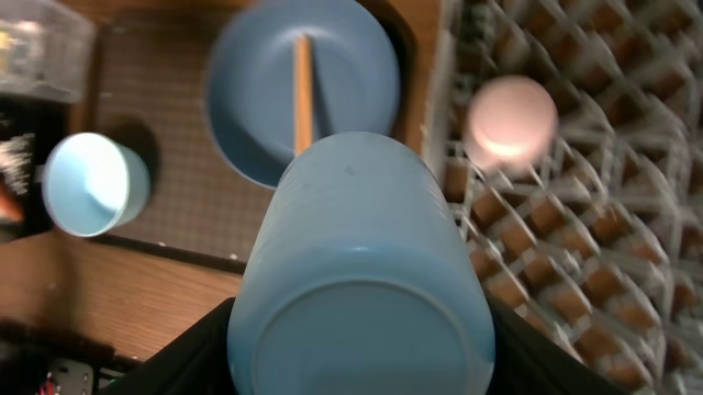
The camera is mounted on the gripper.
Of the spot at pixel (648, 191) and the spot at pixel (34, 375), the camera is closer to the spot at pixel (648, 191).
Looking at the spot at pixel (601, 130) and the spot at pixel (169, 312), the camera sits closer to the spot at pixel (601, 130).
distance from the spot at pixel (601, 130) to the spot at pixel (34, 375) is roughly 69.3 cm
The spot at pixel (683, 211) has a depth from the camera of 30.1 cm.
The camera is separated from the spot at pixel (266, 284) by 6.9 cm.
The estimated depth of the spot at pixel (695, 184) from the camera is 30.1 cm.
The vector from the spot at pixel (648, 191) to the spot at pixel (266, 284) has a length of 36.7 cm.
The straight-line distance between the spot at pixel (169, 312) and the spot at pixel (695, 184) is 55.6 cm.
